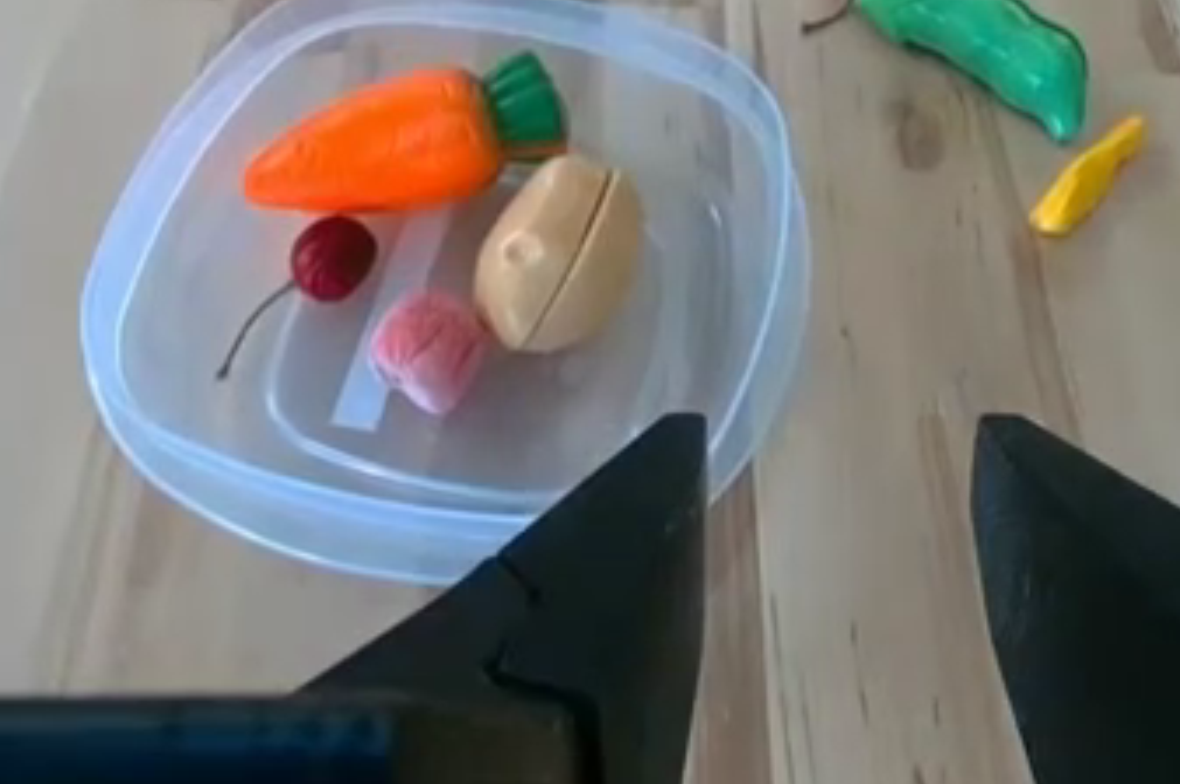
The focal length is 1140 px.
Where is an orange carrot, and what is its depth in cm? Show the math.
Location: (372, 145)
Endpoints: (244, 177), (562, 107)
Apparent size = √((562 - 244)² + (177 - 107)²) = 326 px
True size ≈ 8.7 cm
Distance = focal length × true size / apparent size = 1140 × 8.7 / 326 = 30.4 cm
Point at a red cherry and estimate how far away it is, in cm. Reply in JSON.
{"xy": [330, 260], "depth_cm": 30.2}
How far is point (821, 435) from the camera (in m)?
0.312
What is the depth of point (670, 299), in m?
0.326
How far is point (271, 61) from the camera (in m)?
0.357
